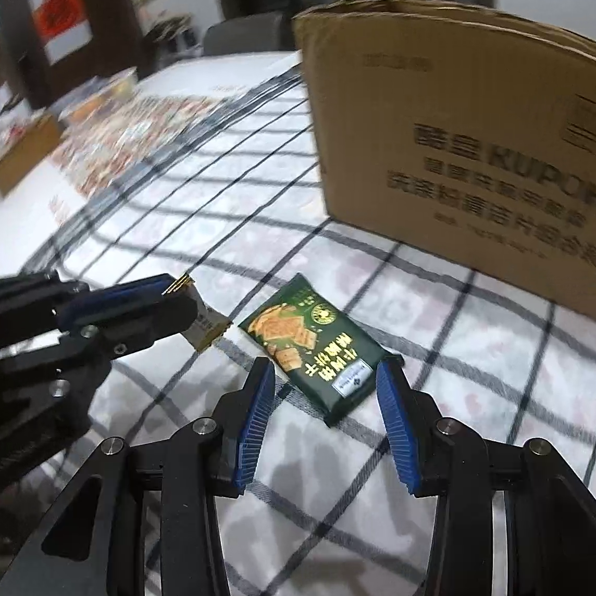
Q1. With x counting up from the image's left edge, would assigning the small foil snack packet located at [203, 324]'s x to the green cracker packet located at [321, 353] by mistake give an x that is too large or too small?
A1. too small

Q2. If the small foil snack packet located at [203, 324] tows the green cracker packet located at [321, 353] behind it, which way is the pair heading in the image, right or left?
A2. left

